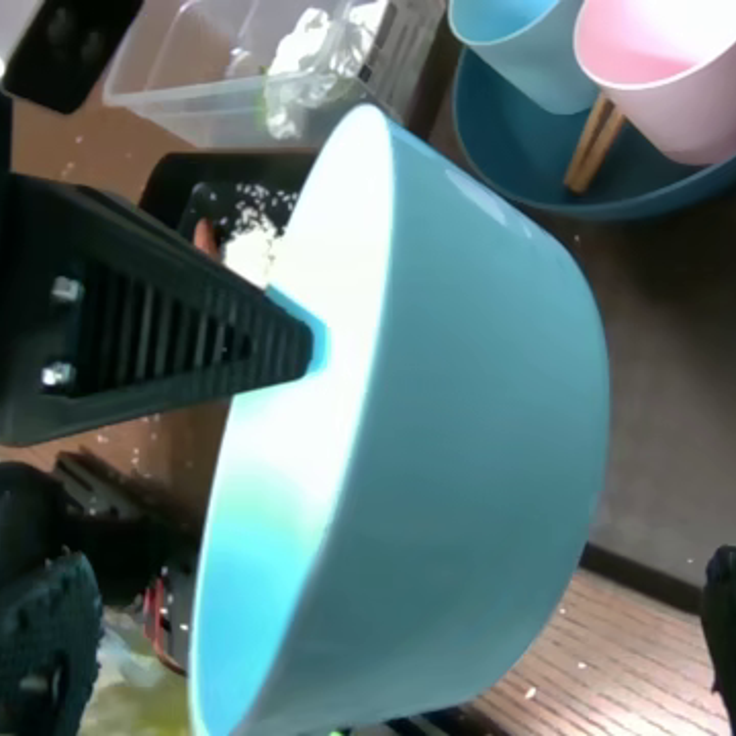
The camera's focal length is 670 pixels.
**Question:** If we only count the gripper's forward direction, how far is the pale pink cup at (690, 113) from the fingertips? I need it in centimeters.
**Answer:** about 22.1 cm

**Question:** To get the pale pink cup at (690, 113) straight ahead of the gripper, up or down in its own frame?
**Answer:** up

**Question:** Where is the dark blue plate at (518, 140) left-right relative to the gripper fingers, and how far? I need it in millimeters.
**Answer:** right: 73 mm

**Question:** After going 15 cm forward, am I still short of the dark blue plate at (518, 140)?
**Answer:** yes

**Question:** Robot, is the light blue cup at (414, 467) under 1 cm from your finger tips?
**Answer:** no

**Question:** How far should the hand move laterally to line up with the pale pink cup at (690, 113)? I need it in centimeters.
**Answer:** right: 12.4 cm

